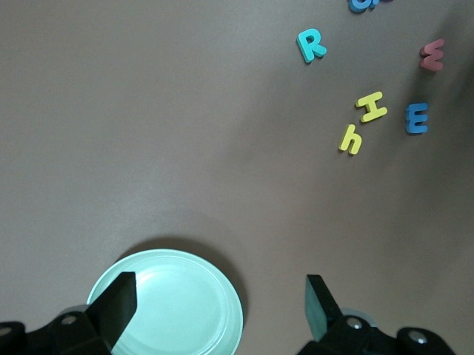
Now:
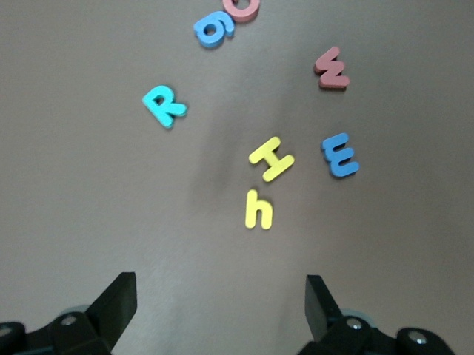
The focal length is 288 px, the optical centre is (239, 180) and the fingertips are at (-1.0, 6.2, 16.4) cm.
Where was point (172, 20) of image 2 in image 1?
out of view
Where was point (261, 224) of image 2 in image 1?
[351, 149]
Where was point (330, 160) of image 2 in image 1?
[410, 119]
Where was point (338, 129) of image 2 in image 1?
[422, 100]
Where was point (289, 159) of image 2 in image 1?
[384, 110]
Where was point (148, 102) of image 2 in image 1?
[302, 38]
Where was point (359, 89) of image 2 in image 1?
[446, 75]
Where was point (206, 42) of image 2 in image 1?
[355, 6]
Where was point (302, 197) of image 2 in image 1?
[382, 140]
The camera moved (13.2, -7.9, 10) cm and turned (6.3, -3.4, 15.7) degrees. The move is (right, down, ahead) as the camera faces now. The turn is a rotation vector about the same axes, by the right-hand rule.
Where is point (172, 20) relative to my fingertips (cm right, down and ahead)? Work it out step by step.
Same point in image 1: out of view, so can't triangulate
Depth ≈ 25.9 cm
Right of the camera ≈ -6.1 cm
Down from the camera ≈ -14.6 cm
Offset = (right, down, depth) - fingertips = (-6.1, -14.6, 25.9) - (-1.0, 6.2, 16.4) = (-5.1, -20.8, 9.5) cm
Between the fingers? no
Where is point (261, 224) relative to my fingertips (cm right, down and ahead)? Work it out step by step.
Same point in image 1: (351, 149)
Lens distortion: small
Without the rotation = (351, 149) rotated by (-6.3, 3.4, -15.7) degrees = (361, 148)
Shift in x = 361 - 261 = 100 px
Pixels from centre = 361 - 239 = 122 px
Depth = (focal length × move right - pixels from centre × move ahead) / shift = (288 × 13.2 - 122 × 10) / 100 = (3801.6 - 1220) / 100 = 2581.6 / 100 = 25.8 cm
Right of the camera = (x - centre x) × depth / focal length = (261 - 239) × 25.8 / 288 = 2.0 cm
Down from the camera = (y - centre y) × depth / focal length = (224 - 180) × 25.8 / 288 = 3.9 cm
Offset = (right, down, depth) - fingertips = (2.0, 3.9, 25.8) - (-1.0, 6.2, 16.4) = (3.0, -2.3, 9.4) cm
Between the fingers? no
